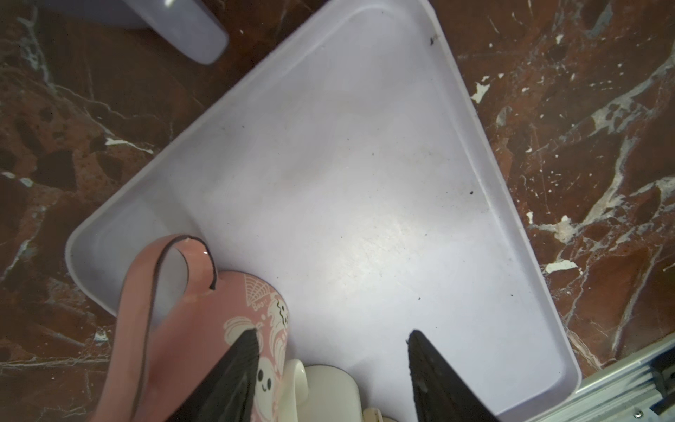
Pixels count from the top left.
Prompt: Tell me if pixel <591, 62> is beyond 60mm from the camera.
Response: Yep.

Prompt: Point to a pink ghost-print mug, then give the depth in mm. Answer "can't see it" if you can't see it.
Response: <197, 329>, 125mm

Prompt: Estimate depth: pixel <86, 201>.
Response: 155mm.

